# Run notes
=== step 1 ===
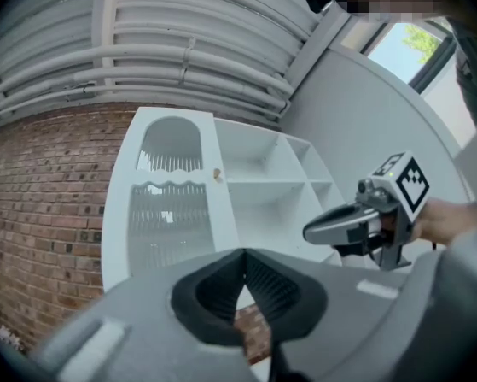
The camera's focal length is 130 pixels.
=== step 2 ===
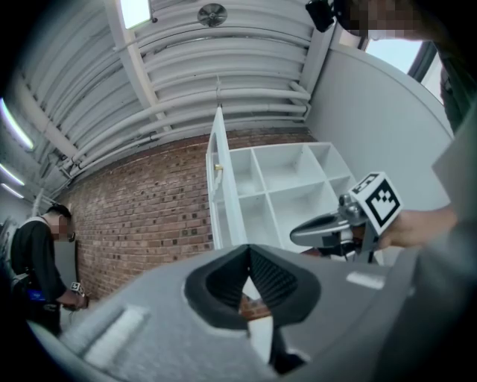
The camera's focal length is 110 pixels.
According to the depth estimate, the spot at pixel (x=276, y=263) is 7.0 cm from the camera.
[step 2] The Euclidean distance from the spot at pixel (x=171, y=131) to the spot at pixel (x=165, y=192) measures 71.7 cm.
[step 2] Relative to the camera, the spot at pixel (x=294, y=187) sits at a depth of 60.6 cm.
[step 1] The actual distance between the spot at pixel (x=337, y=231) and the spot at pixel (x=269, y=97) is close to 133.9 cm.
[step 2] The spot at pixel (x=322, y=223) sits 20.1 cm from the camera.
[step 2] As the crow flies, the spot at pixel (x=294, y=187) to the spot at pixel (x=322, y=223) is 43.5 cm.
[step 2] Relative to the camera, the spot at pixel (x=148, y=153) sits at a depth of 116.3 cm.
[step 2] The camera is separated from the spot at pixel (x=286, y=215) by 77.1 cm.
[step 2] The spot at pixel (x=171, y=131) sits 108.0 cm from the camera.
